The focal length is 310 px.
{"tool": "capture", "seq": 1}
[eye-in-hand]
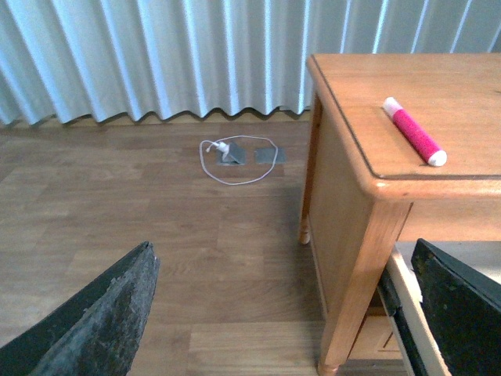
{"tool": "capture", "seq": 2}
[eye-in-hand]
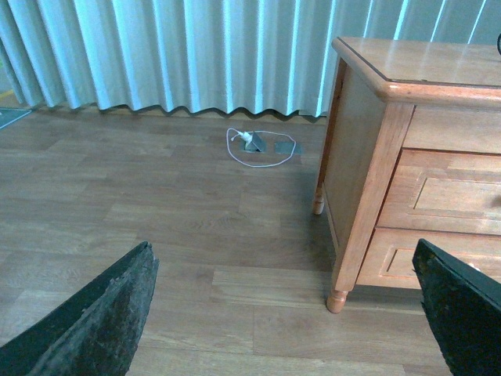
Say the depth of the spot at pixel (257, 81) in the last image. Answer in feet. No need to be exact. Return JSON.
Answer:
{"answer_ft": 5}
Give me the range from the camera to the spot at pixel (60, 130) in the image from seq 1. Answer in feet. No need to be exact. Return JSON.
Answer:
{"answer_ft": 5}
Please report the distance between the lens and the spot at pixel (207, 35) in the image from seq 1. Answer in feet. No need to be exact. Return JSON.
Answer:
{"answer_ft": 4}
